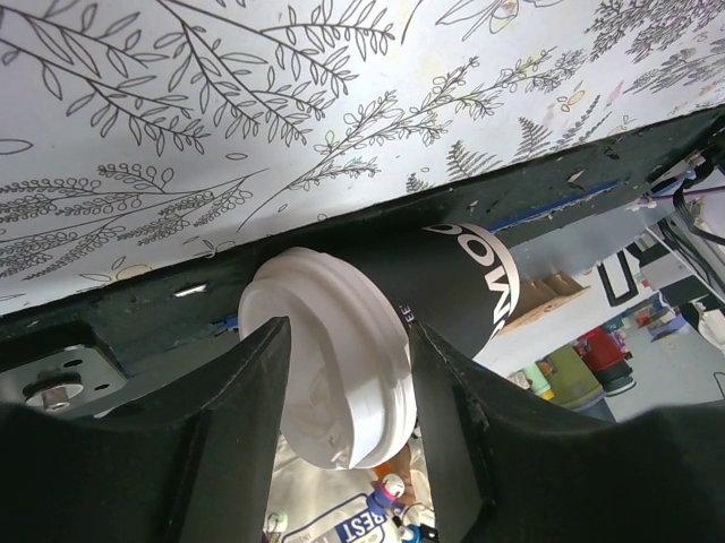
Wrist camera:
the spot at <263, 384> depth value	10.6cm.
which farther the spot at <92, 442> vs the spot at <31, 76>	The spot at <31, 76>.
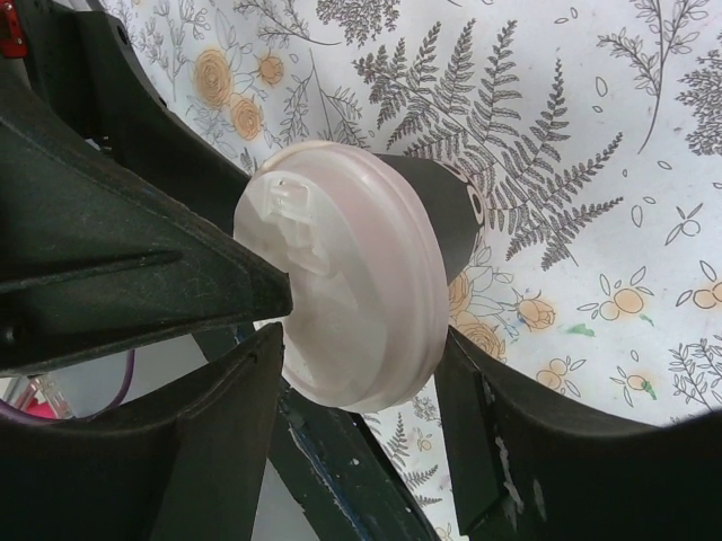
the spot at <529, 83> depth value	20.7cm.
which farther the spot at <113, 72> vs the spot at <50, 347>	The spot at <113, 72>.
